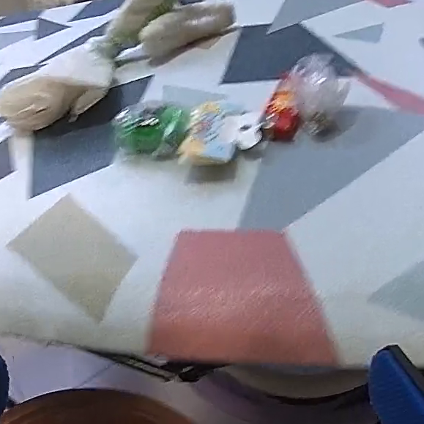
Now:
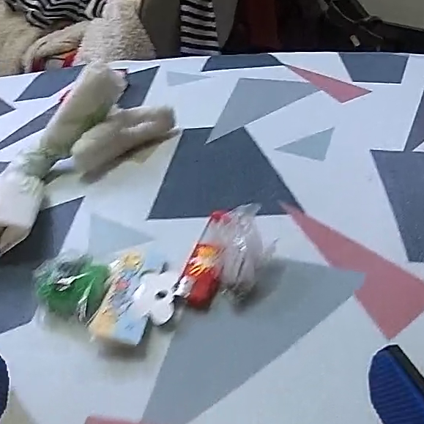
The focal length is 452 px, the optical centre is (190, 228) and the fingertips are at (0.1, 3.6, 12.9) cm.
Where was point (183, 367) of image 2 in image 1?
[274, 184]
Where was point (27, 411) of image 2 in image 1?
[113, 235]
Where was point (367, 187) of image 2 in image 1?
[421, 62]
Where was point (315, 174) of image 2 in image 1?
[372, 52]
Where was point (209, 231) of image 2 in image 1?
[284, 83]
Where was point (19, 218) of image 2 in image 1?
[96, 80]
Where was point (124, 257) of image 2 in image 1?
[203, 106]
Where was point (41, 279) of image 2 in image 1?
[122, 122]
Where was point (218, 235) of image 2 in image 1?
[294, 81]
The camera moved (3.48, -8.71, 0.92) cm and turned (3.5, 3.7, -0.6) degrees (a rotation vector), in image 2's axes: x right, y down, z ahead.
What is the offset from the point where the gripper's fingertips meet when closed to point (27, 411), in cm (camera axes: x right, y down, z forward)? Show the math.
Same point in image 1: (113, 235)
Lens distortion: too large to triangulate
Depth by eye ≈ 23.3 cm
Right of the camera ≈ -9.4 cm
Down from the camera ≈ 10.6 cm
Offset = (right, down, depth) - fingertips = (-9.4, 10.6, 23.3) - (0.1, 3.6, 12.9) = (-9.5, 7.0, 10.4) cm
Between the fingers? no
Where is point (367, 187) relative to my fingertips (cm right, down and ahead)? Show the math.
Same point in image 1: (421, 62)
Lens distortion: too large to triangulate
Depth by eye ≈ 34.1 cm
Right of the camera ≈ 14.1 cm
Down from the camera ≈ -3.2 cm
Offset = (right, down, depth) - fingertips = (14.1, -3.2, 34.1) - (0.1, 3.6, 12.9) = (14.0, -6.8, 21.2) cm
Between the fingers? no
